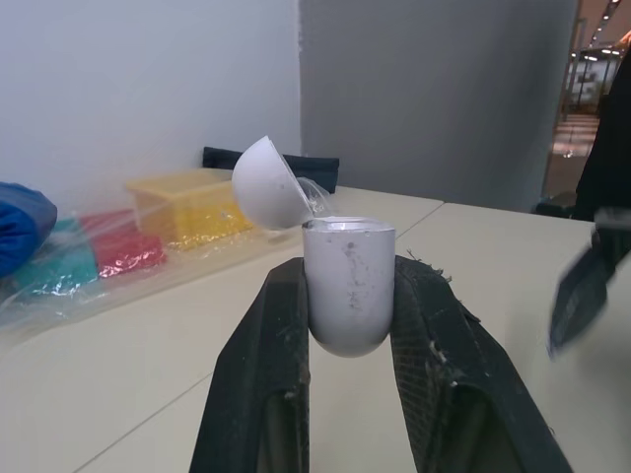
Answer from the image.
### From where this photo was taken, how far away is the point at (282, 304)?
approximately 2.9 in

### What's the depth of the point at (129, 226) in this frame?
approximately 18.3 in

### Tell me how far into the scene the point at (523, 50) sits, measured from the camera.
approximately 32.3 in

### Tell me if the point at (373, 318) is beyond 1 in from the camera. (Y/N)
Y

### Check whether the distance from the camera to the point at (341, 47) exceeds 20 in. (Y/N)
Y

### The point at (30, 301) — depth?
approximately 13.3 in

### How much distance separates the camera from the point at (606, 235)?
approximately 6.9 in

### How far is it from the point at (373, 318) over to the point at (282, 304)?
approximately 0.8 in

